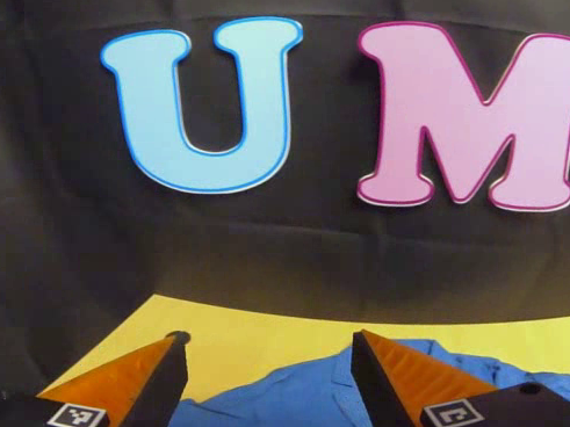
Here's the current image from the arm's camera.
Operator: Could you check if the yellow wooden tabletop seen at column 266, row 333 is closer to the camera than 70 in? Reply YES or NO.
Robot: YES
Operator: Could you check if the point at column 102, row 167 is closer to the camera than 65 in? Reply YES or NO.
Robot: YES
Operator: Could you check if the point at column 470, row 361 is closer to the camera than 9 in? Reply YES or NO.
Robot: NO
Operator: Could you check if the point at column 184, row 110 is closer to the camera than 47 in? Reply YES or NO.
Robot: YES
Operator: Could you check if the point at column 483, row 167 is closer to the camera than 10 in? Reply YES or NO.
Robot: NO
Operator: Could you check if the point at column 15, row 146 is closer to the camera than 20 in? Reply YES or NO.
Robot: NO
